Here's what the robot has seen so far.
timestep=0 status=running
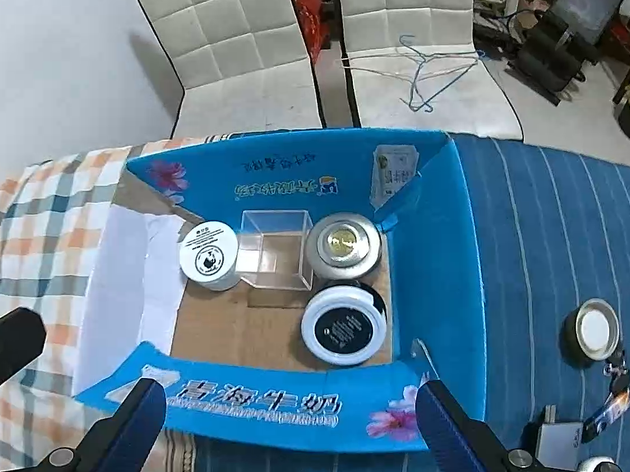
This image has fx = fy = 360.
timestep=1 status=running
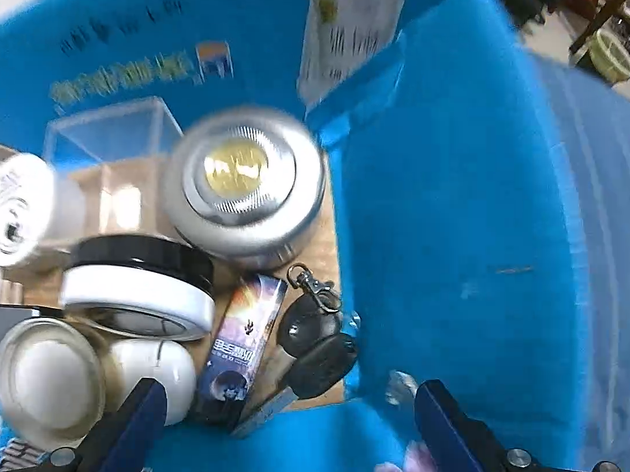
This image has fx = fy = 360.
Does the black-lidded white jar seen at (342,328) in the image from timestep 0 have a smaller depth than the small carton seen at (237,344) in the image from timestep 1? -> no
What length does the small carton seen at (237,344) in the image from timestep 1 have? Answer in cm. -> 7.5
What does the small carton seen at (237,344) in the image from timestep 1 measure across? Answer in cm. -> 2.3
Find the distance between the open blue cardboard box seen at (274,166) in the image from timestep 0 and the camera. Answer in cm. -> 31.4
